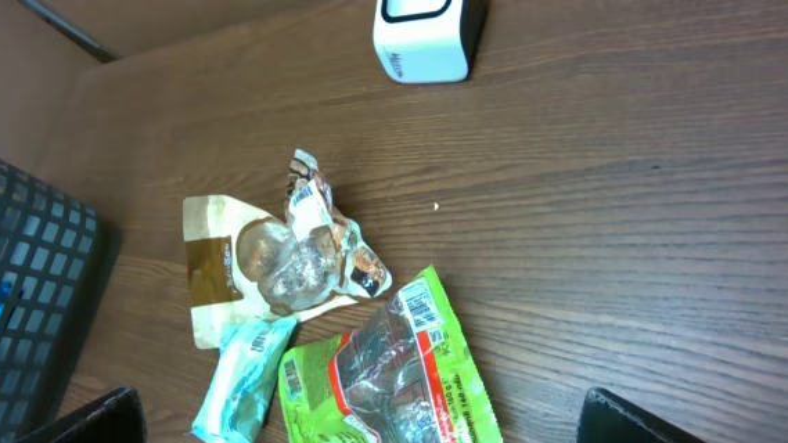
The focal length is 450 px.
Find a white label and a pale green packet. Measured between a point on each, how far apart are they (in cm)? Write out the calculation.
White label: pixel (416, 298), depth ≈ 34.9 cm
Pale green packet: pixel (385, 403), depth ≈ 32.6 cm
Gap across the image ≈ 7.8 cm
Depth gap = 34.9 − 32.6 = 2.3 cm
Distance = √(gap across the image² + depth gap²) = √(7.8² + 2.3²) = 8.1 cm
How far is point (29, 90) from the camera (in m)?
0.892
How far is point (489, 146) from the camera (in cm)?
40.0
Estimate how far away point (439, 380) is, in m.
0.319
